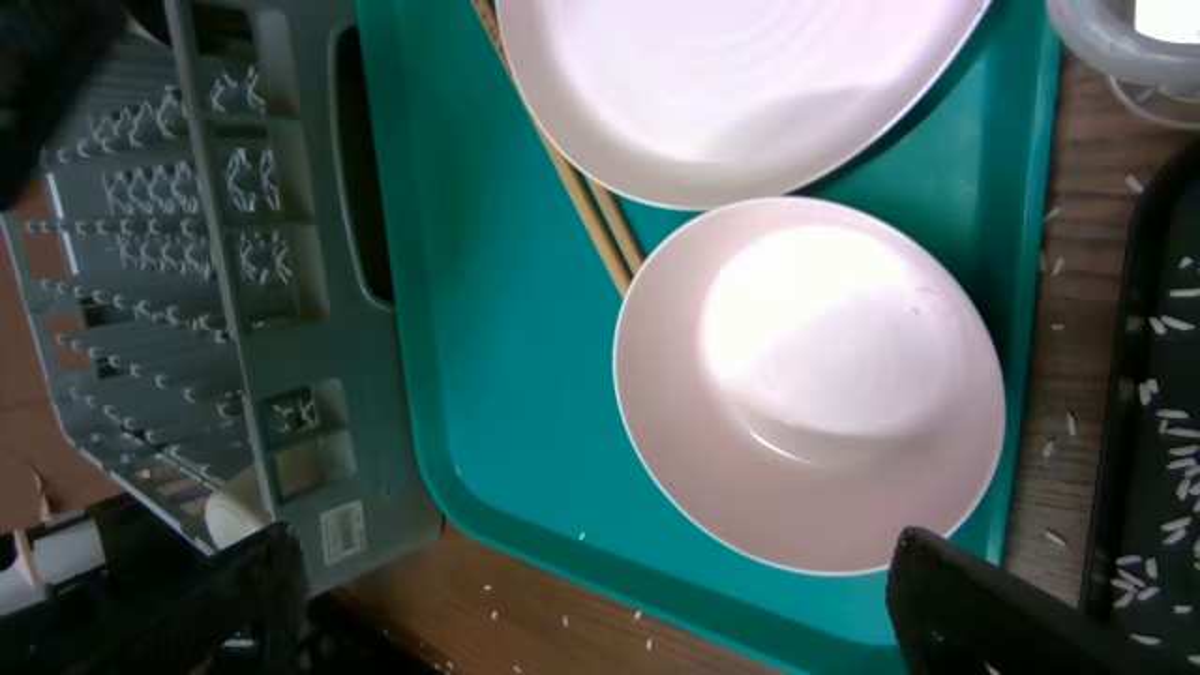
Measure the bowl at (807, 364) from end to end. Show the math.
Actual size ~ 12.5 cm
Edges: (665, 242), (954, 531)
Apparent size = sqrt((954 - 665)**2 + (531 - 242)**2) = 409 px
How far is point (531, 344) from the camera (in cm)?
31.2
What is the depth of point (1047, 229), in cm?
17.5
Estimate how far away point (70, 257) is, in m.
0.60
